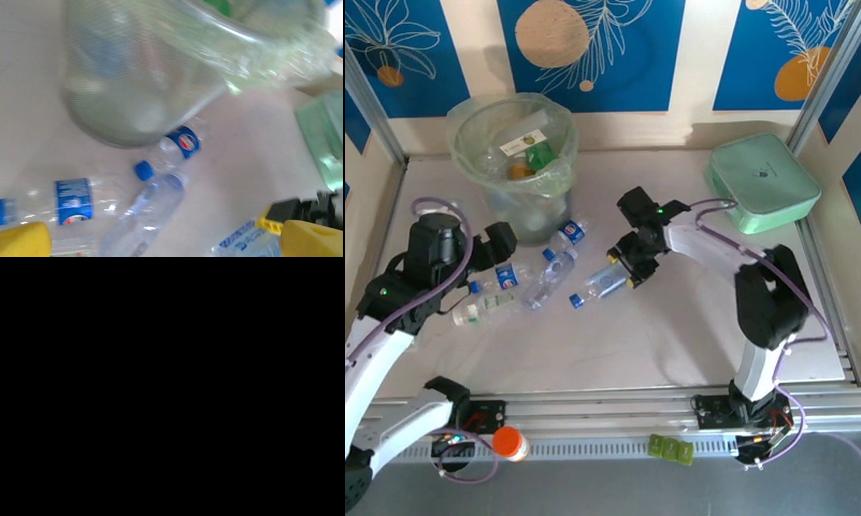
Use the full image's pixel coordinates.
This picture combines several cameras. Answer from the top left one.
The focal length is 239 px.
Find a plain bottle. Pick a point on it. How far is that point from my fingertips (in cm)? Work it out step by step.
Where the fingertips would meet: at (164, 233), depth ≈ 9.4 cm
Plain bottle: at (143, 225), depth ≈ 36.4 cm
Forward = object depth − fingertip depth = 36.4 − 9.4 = 27.0 cm
Right of the fingertips ≈ -2.9 cm
Down from the fingertips ≈ 8.7 cm
Distance = √(forward² + right² + down²) = √(27.0² + (-2.9)² + 8.7²) = 28.5 cm
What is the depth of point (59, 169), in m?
0.345
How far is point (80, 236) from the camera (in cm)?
32.4
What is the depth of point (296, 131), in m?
0.641
